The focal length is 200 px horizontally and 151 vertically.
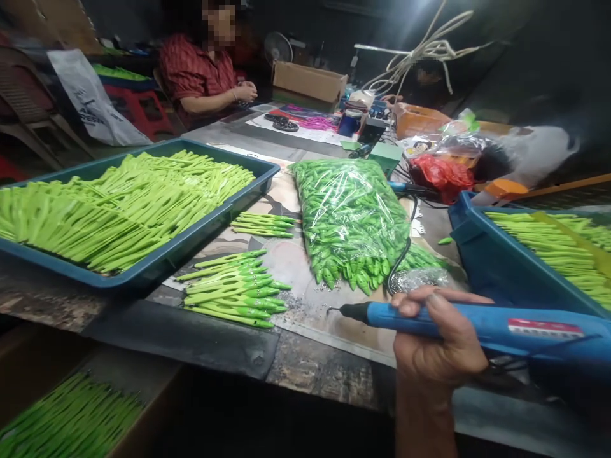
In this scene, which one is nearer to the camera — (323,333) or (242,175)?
(323,333)

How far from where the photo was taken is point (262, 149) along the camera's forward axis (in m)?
0.705

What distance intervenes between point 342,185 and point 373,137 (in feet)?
2.224

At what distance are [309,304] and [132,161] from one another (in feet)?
1.568

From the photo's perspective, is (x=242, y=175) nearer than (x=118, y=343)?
No

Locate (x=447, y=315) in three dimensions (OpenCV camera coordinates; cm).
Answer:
(10.7, 8.6, 15.4)

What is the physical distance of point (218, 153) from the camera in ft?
1.660

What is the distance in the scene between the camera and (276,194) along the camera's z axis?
1.658 ft

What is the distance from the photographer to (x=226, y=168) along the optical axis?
1.537ft

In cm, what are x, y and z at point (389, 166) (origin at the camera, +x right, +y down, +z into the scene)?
(25.2, -25.2, 61.7)

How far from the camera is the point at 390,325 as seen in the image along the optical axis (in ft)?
0.668

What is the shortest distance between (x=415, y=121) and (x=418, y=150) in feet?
2.541

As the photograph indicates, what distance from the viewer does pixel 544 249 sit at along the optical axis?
10.92 inches

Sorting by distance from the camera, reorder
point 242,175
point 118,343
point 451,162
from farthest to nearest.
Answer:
point 451,162 > point 242,175 > point 118,343

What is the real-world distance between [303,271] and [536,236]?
1.106 ft

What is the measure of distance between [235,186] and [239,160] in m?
0.131

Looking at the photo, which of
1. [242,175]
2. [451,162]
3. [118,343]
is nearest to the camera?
[118,343]

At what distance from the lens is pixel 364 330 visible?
29.0 cm

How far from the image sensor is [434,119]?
131.8 centimetres

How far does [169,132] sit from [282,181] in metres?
2.216

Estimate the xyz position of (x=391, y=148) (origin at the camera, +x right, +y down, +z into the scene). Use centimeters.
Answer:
(26.7, -33.3, 63.8)

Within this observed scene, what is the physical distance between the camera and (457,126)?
814mm
